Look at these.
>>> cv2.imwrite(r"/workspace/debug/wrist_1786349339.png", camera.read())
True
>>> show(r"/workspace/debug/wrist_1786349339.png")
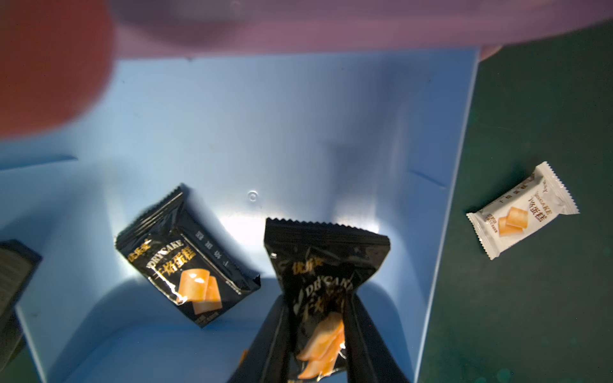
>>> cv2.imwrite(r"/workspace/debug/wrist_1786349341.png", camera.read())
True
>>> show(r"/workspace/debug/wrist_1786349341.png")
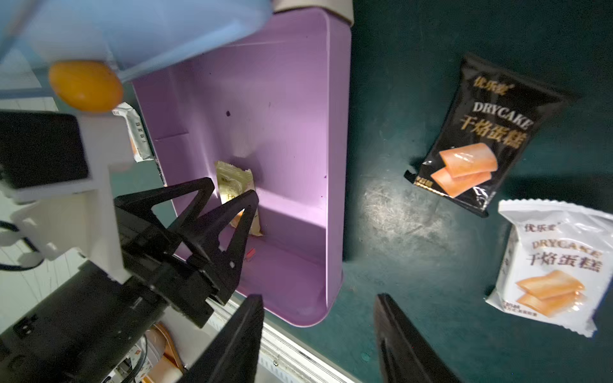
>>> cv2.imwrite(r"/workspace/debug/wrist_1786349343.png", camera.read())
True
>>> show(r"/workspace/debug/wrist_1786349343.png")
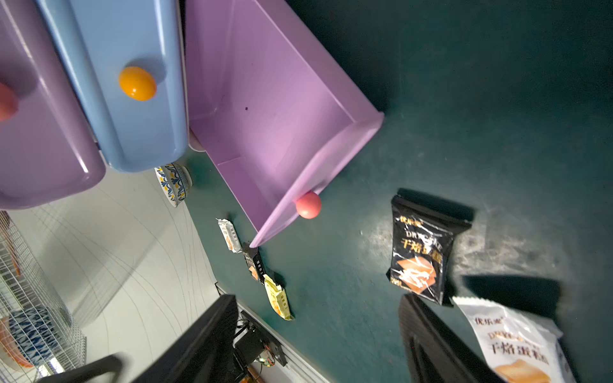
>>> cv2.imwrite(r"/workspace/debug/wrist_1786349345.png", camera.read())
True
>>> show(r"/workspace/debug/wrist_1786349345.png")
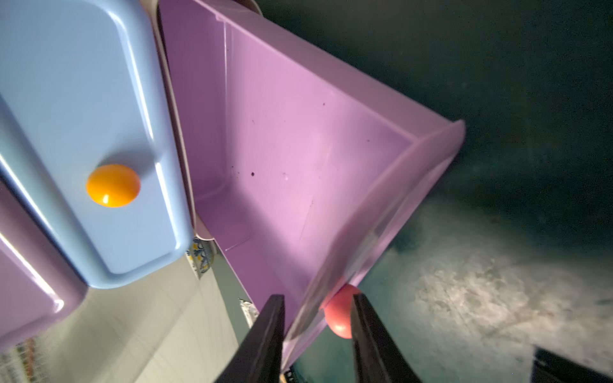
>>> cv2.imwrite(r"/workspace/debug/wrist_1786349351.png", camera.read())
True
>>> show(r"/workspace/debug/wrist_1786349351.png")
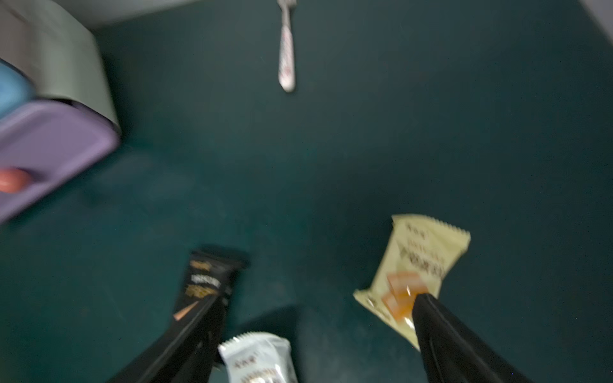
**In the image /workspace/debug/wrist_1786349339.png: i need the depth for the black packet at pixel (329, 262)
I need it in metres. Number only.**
0.099

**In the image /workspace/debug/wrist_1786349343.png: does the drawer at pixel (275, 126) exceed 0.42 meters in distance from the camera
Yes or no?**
no

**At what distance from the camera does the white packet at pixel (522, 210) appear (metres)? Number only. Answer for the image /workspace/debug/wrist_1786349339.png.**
0.213

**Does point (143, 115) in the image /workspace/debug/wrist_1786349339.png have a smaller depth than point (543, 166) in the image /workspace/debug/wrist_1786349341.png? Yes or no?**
no

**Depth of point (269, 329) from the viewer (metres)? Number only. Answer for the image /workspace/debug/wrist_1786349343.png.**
0.502

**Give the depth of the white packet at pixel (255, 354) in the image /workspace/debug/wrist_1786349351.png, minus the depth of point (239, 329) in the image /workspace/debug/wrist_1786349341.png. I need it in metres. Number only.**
0.082

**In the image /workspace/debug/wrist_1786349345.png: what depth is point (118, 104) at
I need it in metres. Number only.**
0.115

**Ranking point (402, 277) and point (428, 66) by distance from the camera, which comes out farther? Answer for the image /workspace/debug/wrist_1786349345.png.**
point (402, 277)

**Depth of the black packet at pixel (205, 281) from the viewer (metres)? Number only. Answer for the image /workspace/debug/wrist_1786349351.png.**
0.185

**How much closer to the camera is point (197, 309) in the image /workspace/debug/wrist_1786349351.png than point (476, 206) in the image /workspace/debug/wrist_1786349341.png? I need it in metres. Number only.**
0.040

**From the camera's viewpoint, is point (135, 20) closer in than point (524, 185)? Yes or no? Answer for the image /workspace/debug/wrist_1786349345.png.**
no

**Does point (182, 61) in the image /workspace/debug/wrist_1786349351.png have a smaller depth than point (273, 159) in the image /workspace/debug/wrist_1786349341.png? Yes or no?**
no

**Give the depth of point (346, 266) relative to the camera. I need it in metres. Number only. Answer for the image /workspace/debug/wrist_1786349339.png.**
0.100

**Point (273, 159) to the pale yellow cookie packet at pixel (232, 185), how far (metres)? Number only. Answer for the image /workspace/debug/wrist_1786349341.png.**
0.053

